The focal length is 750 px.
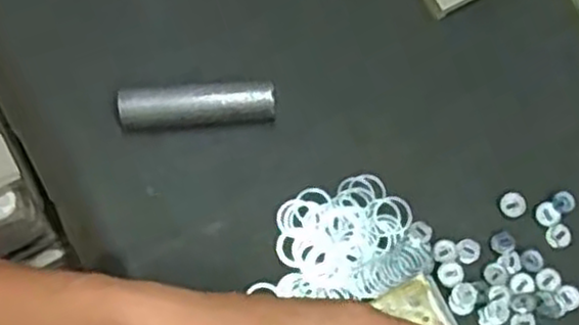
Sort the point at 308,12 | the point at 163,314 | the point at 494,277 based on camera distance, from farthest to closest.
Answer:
the point at 308,12 > the point at 494,277 > the point at 163,314

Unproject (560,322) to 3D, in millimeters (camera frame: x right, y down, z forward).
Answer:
(160, 95, 441)

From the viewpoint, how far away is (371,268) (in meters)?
0.446

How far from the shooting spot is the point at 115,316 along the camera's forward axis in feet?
1.122

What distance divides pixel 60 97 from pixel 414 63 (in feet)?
0.734

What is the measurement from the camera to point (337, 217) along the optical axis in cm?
45.5

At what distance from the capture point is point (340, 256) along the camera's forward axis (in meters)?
0.447

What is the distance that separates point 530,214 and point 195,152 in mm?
208

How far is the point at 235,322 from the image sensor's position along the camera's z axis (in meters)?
0.337

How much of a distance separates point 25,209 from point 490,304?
32.7 cm

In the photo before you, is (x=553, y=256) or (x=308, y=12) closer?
(x=553, y=256)

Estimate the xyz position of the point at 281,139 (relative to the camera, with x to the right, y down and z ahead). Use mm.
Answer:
(-5, -14, 470)

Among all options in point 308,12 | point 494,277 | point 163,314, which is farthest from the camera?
point 308,12

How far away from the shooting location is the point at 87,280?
1.172 feet

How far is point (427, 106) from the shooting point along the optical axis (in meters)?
0.477

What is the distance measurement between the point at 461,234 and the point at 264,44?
0.172 m

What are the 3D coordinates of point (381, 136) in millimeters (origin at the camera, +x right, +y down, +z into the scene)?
(57, -15, 471)

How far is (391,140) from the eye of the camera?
1.545 feet

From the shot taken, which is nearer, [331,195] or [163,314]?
[163,314]

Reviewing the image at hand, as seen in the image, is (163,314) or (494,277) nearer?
(163,314)

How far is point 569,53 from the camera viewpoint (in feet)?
1.595

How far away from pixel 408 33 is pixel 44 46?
0.761 ft

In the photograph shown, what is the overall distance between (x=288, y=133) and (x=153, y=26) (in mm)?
110
